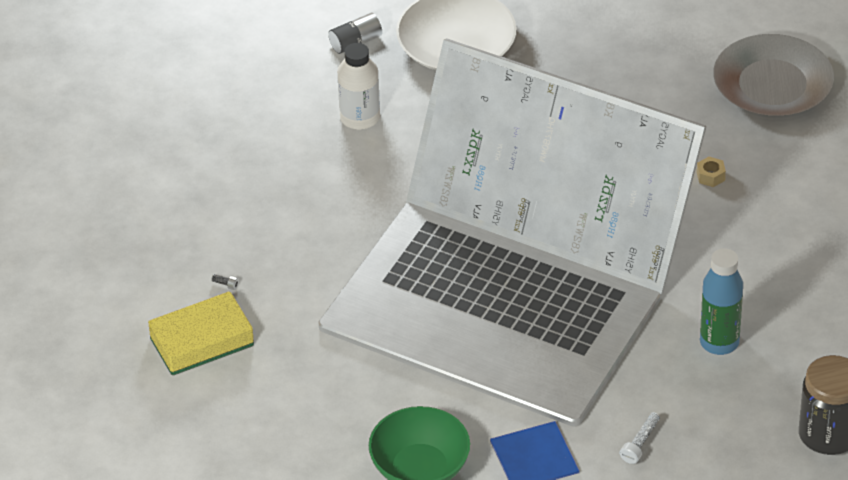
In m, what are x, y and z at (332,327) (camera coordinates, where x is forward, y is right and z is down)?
(3.681, -0.106, 0.101)

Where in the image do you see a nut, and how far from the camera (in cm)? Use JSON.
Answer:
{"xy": [711, 166], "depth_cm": 385.8}

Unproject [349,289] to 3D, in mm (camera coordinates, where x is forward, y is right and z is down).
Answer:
(3723, -87, 58)

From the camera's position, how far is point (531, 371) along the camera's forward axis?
3.627 metres

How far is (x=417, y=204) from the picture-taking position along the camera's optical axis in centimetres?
381.7

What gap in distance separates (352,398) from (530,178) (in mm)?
350

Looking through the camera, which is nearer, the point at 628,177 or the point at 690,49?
the point at 628,177

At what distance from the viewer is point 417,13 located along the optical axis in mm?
4044

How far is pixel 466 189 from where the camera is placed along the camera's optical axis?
3785 mm

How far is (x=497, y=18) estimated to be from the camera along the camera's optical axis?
13.249 feet

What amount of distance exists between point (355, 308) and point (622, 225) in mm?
326

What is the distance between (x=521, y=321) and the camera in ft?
12.072

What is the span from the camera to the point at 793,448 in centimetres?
355.3

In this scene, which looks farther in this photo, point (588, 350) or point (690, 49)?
point (690, 49)

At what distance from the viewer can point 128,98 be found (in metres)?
3.978

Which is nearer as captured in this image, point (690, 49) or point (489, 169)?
point (489, 169)

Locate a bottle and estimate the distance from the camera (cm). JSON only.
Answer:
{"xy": [358, 88], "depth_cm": 387.9}

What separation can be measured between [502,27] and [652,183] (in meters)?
0.433

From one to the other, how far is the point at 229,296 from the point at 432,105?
338 mm
